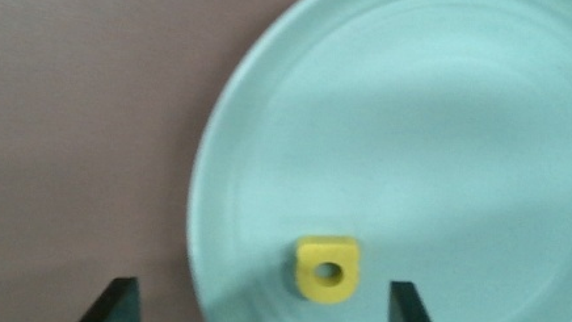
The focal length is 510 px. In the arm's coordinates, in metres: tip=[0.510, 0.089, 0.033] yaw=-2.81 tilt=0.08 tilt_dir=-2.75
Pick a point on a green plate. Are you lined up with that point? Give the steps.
Green plate: pixel (508, 100)
Where the gripper would land: (265, 264)
Offset right in the picture ≈ 0.095 m
Offset up in the picture ≈ 0.059 m
Picture right, in the arm's axes = (cos(yaw), sin(yaw)) = (cos(-2.81), sin(-2.81)) = (-0.946, -0.326)
Picture up, in the arm's axes = (-sin(yaw), cos(yaw)) = (0.326, -0.946)
Move = offset right × picture right + offset up × picture up = 0.095 × (-0.946, -0.326) + 0.059 × (0.326, -0.946) = (-0.071, -0.087) m
Target = tip + move = (0.510, 0.089) + (-0.071, -0.087) = (0.439, 0.002) m
Length of the move = √((-0.071)² + (-0.087)²) = 0.112 m
Lined up (within 0.02 m)? 0.112 ≥ 0.02, so no
